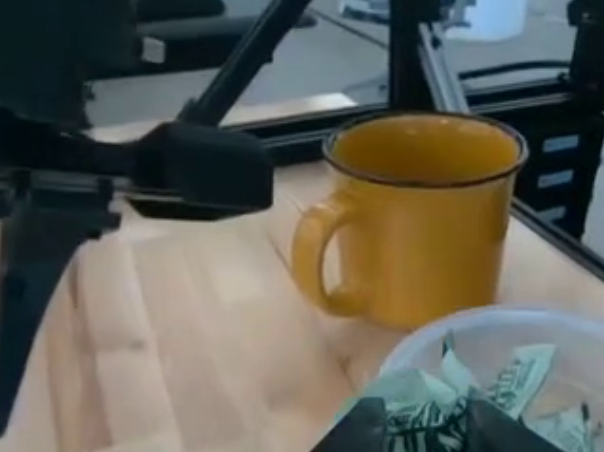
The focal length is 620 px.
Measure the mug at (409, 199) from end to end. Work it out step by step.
Physical size: about 13.3 cm
Endpoints: (381, 323), (429, 112)
Apparent size = sqrt((429 - 381)^2 + (323 - 112)^2) = 216 px
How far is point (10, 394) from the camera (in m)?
0.190
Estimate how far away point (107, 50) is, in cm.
14.1
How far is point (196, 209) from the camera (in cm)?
25.0
